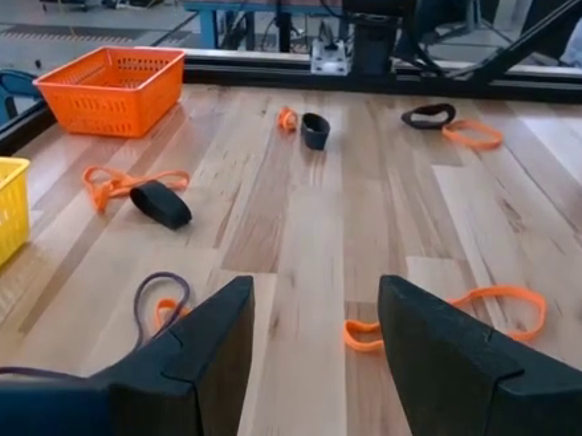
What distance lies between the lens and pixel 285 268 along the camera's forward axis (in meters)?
0.291

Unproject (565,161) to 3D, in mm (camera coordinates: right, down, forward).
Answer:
(278, -58, 439)

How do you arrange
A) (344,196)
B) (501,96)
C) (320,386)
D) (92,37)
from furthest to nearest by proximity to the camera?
1. (92,37)
2. (501,96)
3. (344,196)
4. (320,386)

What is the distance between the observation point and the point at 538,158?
1.443 feet

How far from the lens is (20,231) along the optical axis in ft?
0.957

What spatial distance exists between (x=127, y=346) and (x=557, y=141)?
1.581 feet

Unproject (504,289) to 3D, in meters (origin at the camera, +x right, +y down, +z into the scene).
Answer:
(0.136, 0.046, 0.275)

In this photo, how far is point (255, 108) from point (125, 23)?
4.810m

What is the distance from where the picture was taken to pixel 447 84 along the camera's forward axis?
57.8 centimetres

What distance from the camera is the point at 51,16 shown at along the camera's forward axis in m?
4.704

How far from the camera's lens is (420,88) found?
1.907 feet

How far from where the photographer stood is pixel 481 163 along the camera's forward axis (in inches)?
16.85

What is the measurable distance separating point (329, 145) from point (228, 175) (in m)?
0.119

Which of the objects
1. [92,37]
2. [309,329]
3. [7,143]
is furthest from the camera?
[92,37]

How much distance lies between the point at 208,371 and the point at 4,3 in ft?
21.109

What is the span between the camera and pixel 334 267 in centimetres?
29.4

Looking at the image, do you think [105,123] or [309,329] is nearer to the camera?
[309,329]

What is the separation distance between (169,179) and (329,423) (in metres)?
0.256

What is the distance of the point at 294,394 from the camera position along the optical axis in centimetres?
21.3

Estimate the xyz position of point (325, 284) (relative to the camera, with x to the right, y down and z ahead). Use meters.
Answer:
(0.022, 0.043, 0.278)

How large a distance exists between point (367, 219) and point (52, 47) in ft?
14.322

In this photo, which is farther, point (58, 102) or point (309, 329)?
point (58, 102)

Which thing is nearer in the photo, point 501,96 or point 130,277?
point 130,277
